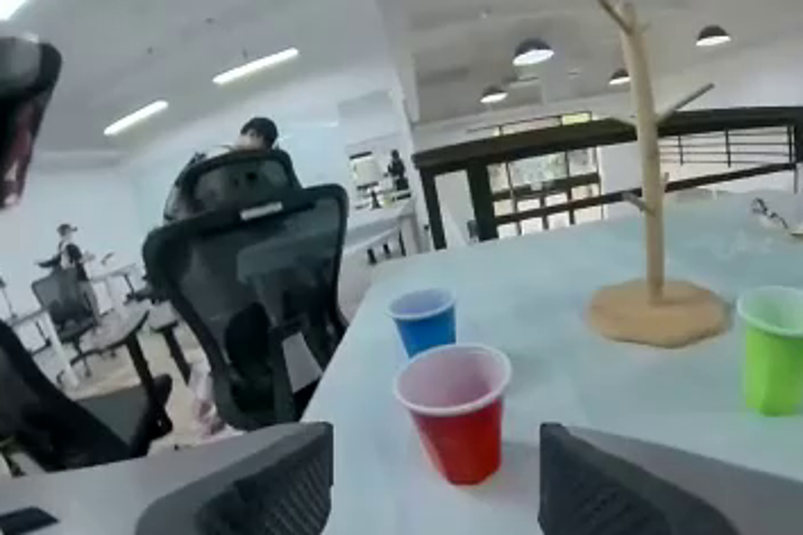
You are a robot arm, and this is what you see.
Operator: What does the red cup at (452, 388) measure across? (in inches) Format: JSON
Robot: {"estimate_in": 2.3}
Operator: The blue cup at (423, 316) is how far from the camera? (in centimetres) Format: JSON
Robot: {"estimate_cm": 34.3}
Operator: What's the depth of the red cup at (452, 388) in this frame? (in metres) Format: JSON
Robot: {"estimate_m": 0.252}
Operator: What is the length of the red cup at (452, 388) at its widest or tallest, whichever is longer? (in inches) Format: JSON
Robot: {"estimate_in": 3.9}
